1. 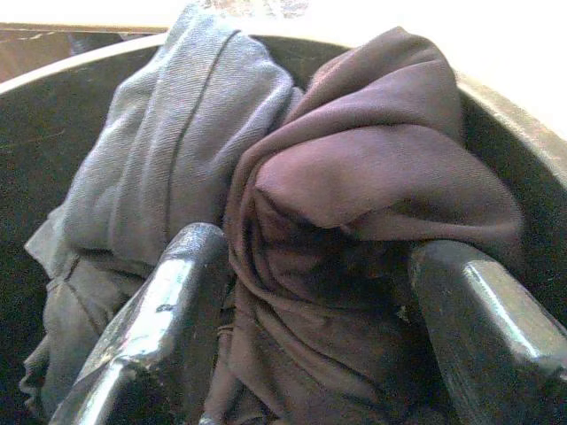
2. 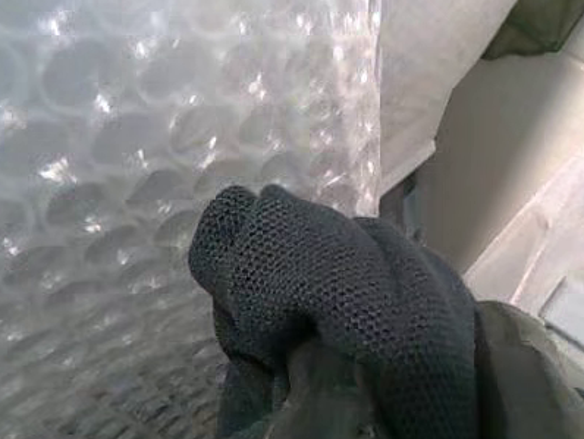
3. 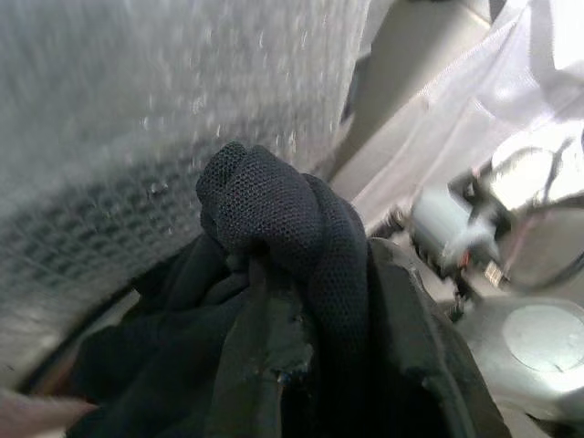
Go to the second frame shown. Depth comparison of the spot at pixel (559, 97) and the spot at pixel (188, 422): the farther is the spot at pixel (559, 97).
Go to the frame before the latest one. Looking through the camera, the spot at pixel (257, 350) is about 8.3 cm away.
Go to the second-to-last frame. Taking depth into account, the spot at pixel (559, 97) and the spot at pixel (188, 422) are 43.5 cm apart.
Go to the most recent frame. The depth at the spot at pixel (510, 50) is 42.3 cm.
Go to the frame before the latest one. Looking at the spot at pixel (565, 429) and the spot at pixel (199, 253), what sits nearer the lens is the spot at pixel (565, 429).
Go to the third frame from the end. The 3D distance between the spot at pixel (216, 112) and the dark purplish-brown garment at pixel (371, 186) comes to 6.4 cm.
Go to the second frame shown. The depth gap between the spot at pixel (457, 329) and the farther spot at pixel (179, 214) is 3.1 cm.
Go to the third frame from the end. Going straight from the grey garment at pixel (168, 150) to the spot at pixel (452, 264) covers 9.1 cm.
